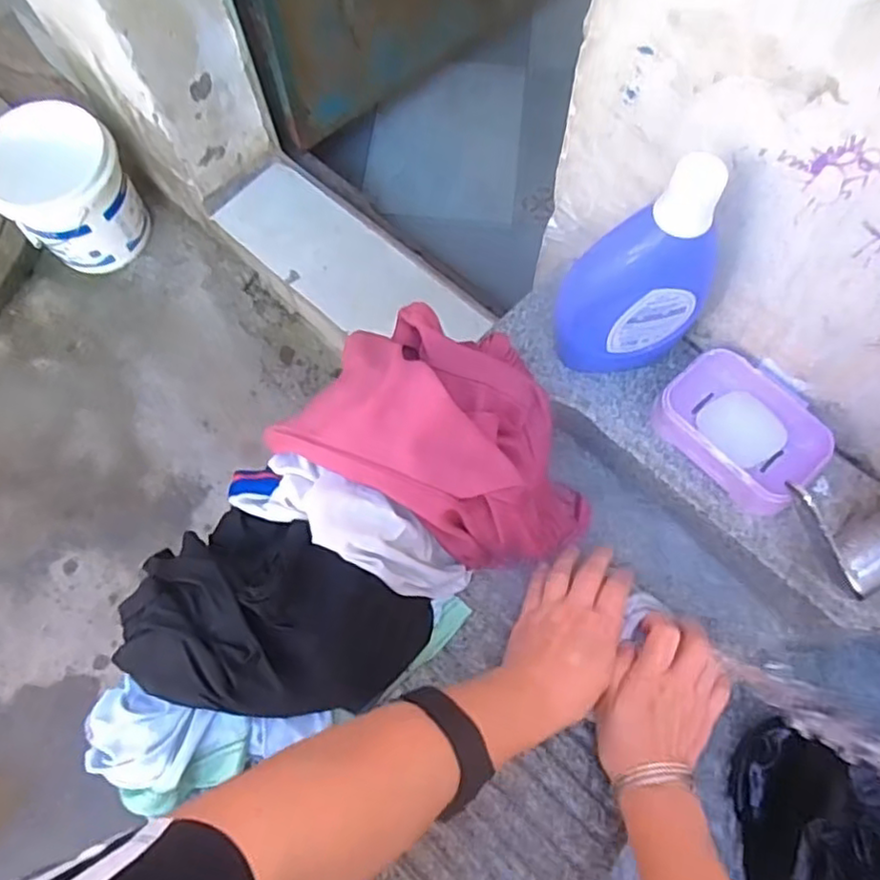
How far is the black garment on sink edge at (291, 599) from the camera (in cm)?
46.9
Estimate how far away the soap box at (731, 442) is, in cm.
53.3
